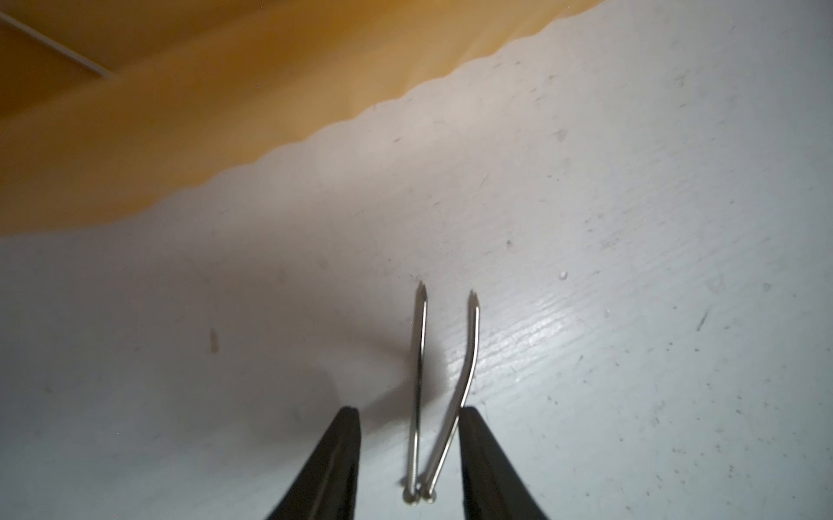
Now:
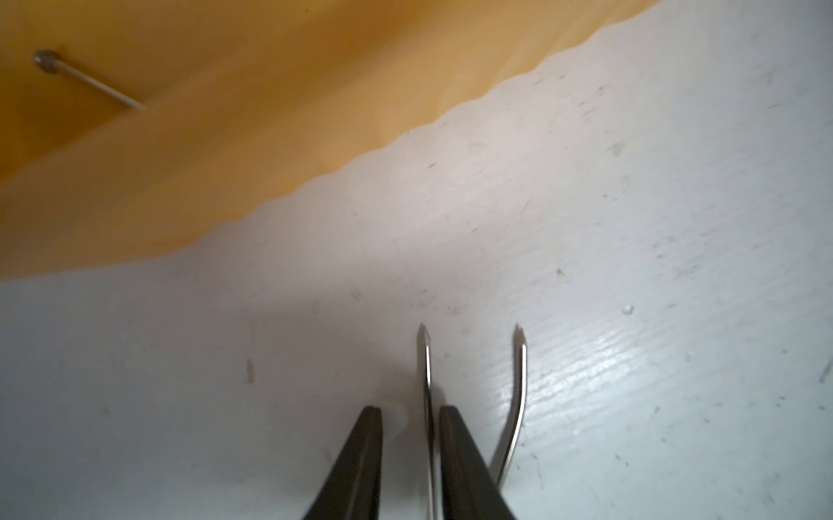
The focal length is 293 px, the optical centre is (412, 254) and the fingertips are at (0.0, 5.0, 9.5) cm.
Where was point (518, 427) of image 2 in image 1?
[470, 379]
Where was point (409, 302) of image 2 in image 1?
[375, 271]
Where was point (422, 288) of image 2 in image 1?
[387, 258]
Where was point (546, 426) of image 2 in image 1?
[493, 376]
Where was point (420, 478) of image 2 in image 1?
[403, 413]
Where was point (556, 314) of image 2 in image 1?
[505, 280]
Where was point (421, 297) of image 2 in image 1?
[386, 265]
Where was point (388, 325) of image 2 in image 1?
[354, 293]
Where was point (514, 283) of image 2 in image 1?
[470, 253]
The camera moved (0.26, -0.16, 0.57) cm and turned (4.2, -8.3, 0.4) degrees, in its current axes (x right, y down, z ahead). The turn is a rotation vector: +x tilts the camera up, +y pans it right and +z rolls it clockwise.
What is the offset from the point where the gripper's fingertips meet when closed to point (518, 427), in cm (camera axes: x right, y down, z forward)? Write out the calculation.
In image 1: (470, 379)
Lens distortion: small, but non-square pixels can throw off triangulation
Depth by eye ≈ 8.9 cm
Right of the camera ≈ 3.2 cm
Down from the camera ≈ 4.9 cm
From the fingertips = (right, down, depth) − fingertips = (3.2, 4.9, 8.9) − (0.0, 5.0, 9.5) = (3.2, -0.1, -0.6) cm
Between the fingers? maybe
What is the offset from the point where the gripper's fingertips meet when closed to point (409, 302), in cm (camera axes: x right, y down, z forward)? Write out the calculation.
In image 1: (375, 271)
Lens distortion: small
Without the rotation = (375, 271) rotated by (-4.2, 8.3, -0.4) degrees = (418, 293)
Disparity in x = 418 − 409 = 9 px, too small to triangulate
Depth by eye ≈ 8.7 cm
Right of the camera = (x − centre x) × depth / focal length = (409 − 412) × 8.7 / 293 = -0.1 cm
Down from the camera = (y − centre y) × depth / focal length = (302 − 254) × 8.7 / 293 = 1.4 cm
From the fingertips = (right, down, depth) − fingertips = (-0.1, 1.4, 8.7) − (0.0, 5.0, 9.5) = (-0.1, -3.6, -0.8) cm
Between the fingers? no
